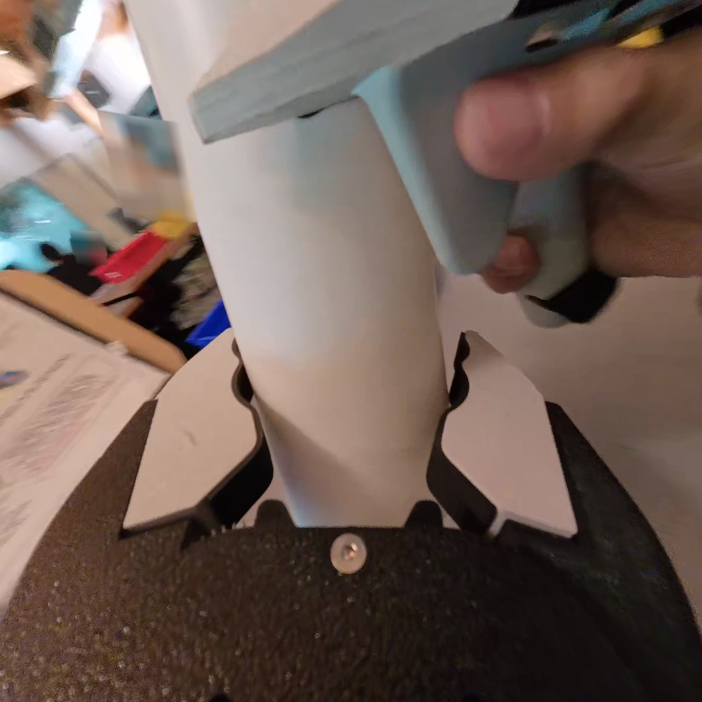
Out of pixel column 616, row 283 and pixel column 71, row 87, which one is the farther away? Format: JSON Answer: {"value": "pixel column 71, row 87"}
Please determine whether pixel column 297, row 450 is closer to the camera than pixel column 697, row 589. Format: JSON Answer: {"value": true}
From the camera, how far is pixel column 151, row 462 (centimeters)? Format: JSON Answer: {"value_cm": 7}
Would you say pixel column 150, row 260 lies more than 80 cm from where the camera is? Format: JSON Answer: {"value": true}
What's the camera depth reading for pixel column 491, row 361 (centimeters)? Format: JSON Answer: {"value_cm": 10}
